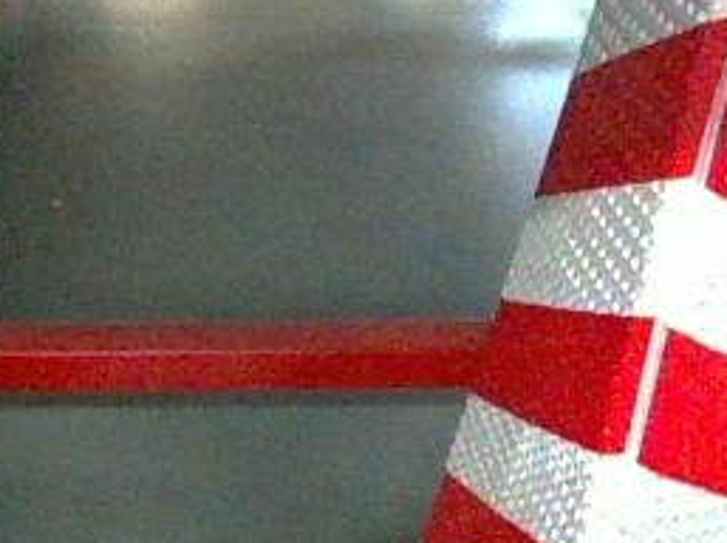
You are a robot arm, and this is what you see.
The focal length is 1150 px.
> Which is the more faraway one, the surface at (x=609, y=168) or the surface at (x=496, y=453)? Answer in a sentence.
From the camera's viewpoint, the farther of the surface at (x=609, y=168) and the surface at (x=496, y=453) is the surface at (x=496, y=453).
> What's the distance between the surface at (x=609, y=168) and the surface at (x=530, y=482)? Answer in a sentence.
The distance separating the surface at (x=609, y=168) and the surface at (x=530, y=482) is roughly 166 mm.
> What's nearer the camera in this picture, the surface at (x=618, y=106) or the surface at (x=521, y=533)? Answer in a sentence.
Of the surface at (x=521, y=533) and the surface at (x=618, y=106), the one nearer the lens is the surface at (x=618, y=106).
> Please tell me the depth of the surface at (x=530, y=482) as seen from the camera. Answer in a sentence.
The surface at (x=530, y=482) has a depth from the camera of 574 mm.
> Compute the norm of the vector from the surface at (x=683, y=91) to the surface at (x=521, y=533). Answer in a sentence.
The distance of the surface at (x=683, y=91) from the surface at (x=521, y=533) is about 243 mm.
